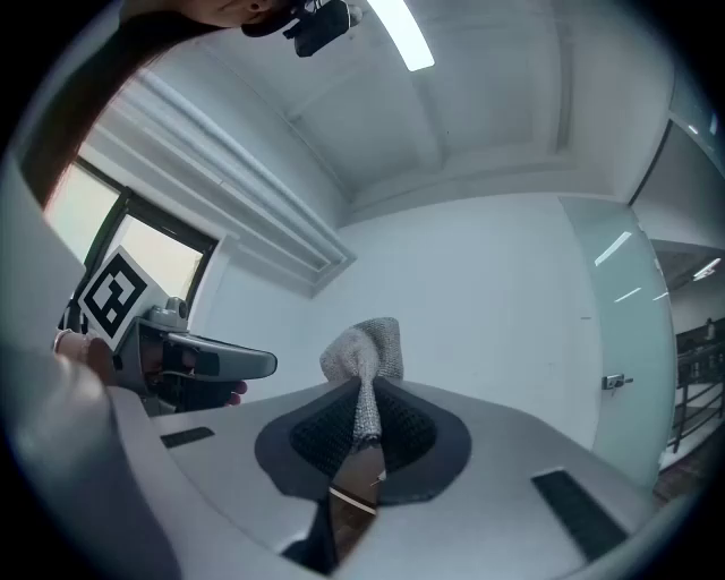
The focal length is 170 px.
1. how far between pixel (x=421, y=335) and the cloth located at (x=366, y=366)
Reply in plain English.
Roughly 1199 millimetres.
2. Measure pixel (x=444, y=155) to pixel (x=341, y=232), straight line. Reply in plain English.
Looks like 1863 millimetres.
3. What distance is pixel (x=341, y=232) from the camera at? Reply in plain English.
Looks like 2139 millimetres.
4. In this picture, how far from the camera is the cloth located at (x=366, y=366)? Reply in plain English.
It's roughly 112 millimetres from the lens.
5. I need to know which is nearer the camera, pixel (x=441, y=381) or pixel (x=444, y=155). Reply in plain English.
It looks like pixel (x=441, y=381) is nearer.
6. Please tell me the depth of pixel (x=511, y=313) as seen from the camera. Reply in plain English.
Depth: 950 millimetres.
